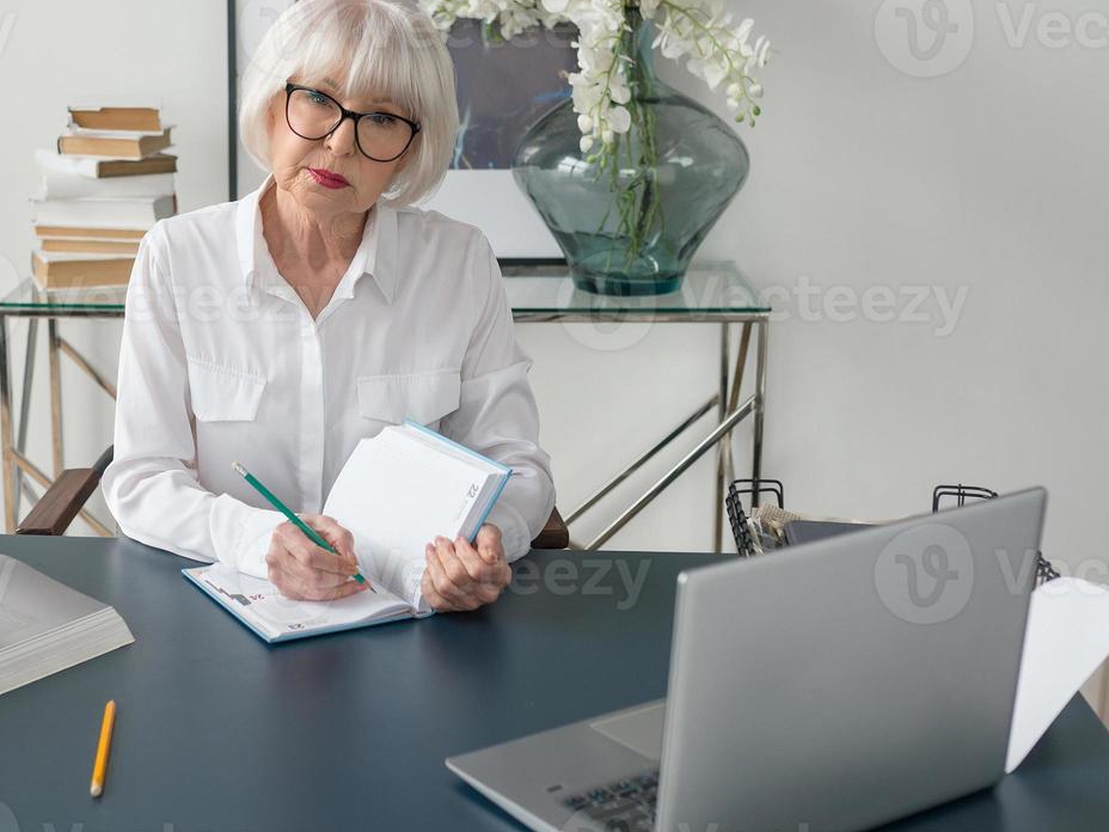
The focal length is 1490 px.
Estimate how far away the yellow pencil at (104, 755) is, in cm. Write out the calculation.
Edge pixels: (111, 700), (95, 798)
Physical size parallel to the image plane ~ 7.9 cm
Size in the image = sqrt((111 - 95)**2 + (798 - 700)**2) = 99 px
Distance = focal length * physical size / size in the image = 1490 * 7.9 / 99 = 118.9 cm
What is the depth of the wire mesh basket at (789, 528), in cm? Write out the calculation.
Edge pixels: (730, 530), (1051, 562)
Physical size parallel to the image plane ~ 37.3 cm
Size in the image = sqrt((1051 - 730)**2 + (562 - 530)**2) = 323 px
Distance = focal length * physical size / size in the image = 1490 * 37.3 / 323 = 172.1 cm
